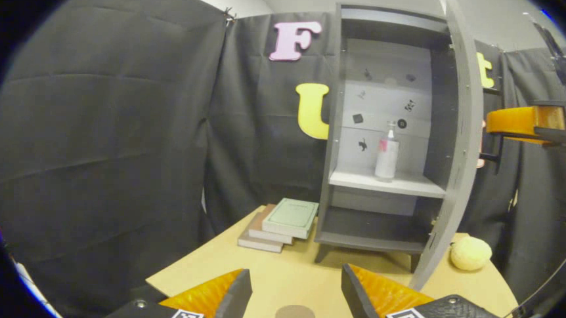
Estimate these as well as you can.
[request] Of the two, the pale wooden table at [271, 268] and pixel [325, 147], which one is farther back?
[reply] Pixel [325, 147].
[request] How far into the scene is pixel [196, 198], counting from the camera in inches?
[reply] 44.0 inches.
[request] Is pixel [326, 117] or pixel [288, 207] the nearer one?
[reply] Pixel [288, 207].
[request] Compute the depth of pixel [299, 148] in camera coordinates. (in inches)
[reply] 42.0 inches.
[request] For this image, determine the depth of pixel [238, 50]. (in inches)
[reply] 44.4 inches.
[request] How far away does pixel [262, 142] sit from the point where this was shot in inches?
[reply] 44.0 inches.
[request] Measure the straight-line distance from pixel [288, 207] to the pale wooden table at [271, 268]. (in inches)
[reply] 12.8 inches.
